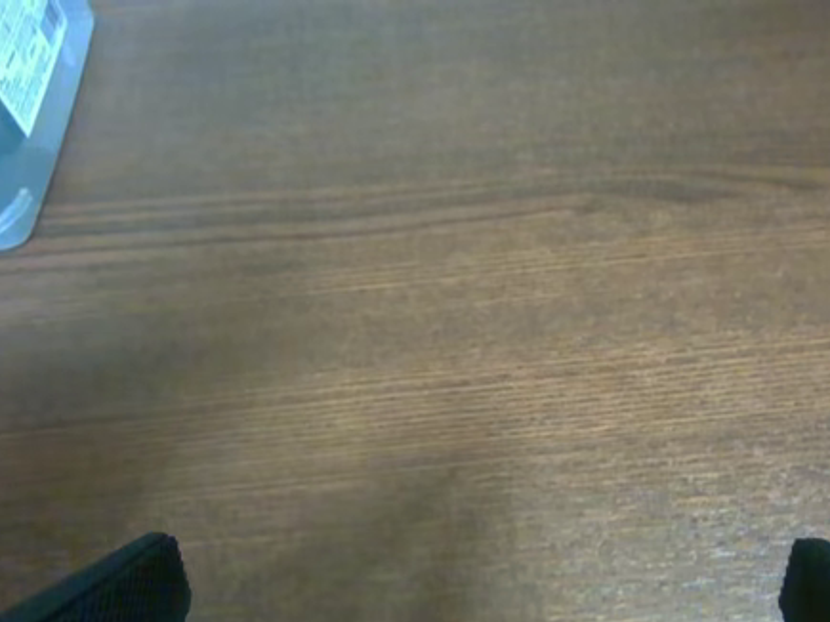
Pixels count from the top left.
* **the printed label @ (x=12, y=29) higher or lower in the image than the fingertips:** higher
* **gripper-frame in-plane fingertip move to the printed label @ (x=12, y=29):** left 19 centimeters / up 8 centimeters
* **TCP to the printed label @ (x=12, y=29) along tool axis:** 20 centimeters
